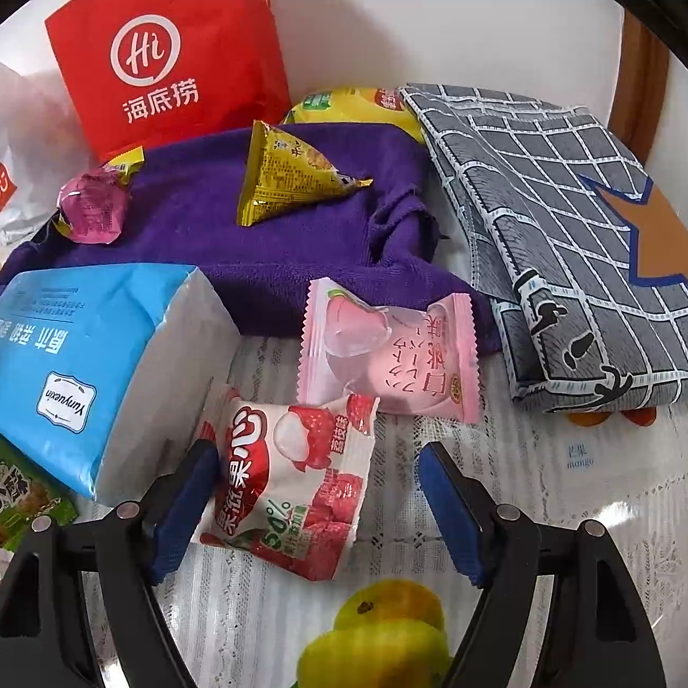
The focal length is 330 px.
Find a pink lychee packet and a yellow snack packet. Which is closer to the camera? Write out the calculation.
Pink lychee packet: at (414, 359), depth: about 11.9 cm
Yellow snack packet: at (288, 173), depth: about 17.7 cm
Depths: 11.9 < 17.7
Answer: pink lychee packet
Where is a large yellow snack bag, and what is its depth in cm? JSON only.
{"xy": [344, 103], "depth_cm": 24.1}
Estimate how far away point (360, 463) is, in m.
0.096
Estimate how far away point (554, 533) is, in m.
0.058
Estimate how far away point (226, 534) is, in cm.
9.2
